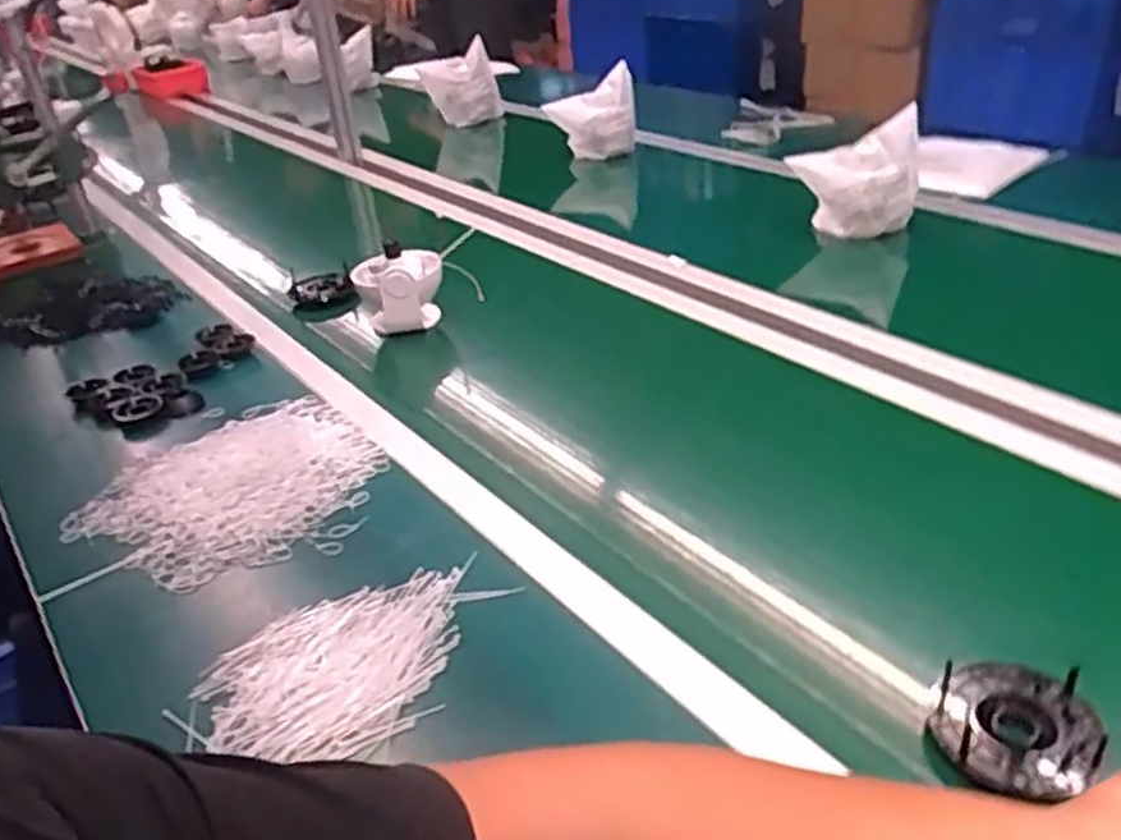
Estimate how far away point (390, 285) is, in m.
1.175
